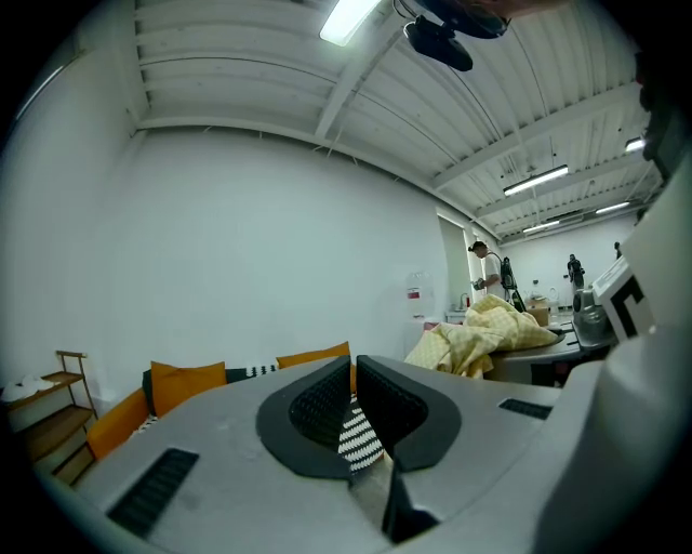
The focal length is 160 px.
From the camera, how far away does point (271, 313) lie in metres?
1.094

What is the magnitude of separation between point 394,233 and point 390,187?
654 mm

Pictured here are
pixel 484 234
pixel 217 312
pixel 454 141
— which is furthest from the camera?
pixel 484 234

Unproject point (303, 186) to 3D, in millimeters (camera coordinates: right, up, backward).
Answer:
(-400, 812, -1342)

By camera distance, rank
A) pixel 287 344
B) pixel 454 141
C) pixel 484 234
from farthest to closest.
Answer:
pixel 484 234, pixel 454 141, pixel 287 344

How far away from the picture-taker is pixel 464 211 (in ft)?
8.921

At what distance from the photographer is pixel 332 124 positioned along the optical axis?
4.190 feet

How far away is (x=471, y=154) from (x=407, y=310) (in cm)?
221.0

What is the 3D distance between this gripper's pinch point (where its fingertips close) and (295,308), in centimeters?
115.7

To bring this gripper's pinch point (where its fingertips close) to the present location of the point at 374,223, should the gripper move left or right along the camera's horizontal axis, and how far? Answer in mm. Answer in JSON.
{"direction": "right", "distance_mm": 281}

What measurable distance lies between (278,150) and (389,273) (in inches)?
64.96

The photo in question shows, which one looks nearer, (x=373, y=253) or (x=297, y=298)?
(x=297, y=298)

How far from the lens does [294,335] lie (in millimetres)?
1143

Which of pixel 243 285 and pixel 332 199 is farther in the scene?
pixel 332 199

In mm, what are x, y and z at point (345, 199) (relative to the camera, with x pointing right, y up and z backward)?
(-20, 764, -1536)

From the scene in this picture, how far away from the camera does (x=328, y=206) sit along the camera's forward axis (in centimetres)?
143.5

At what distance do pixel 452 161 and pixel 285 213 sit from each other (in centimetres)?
225.8

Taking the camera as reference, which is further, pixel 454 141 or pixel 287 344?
pixel 454 141

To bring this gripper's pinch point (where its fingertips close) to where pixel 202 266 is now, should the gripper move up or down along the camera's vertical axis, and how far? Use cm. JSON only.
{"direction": "up", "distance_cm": 11.8}

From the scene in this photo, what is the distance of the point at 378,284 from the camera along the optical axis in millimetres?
1582

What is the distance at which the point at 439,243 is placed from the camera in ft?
7.432

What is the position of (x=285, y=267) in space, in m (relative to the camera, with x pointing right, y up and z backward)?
(-0.466, 0.064, -1.191)

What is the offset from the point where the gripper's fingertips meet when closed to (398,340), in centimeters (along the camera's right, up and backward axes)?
(52.8, -62.2, -149.9)

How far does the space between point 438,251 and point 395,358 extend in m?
1.626

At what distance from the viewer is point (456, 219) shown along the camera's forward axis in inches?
109.83

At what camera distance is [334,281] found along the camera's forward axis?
1365 mm

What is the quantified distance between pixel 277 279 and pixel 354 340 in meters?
0.815
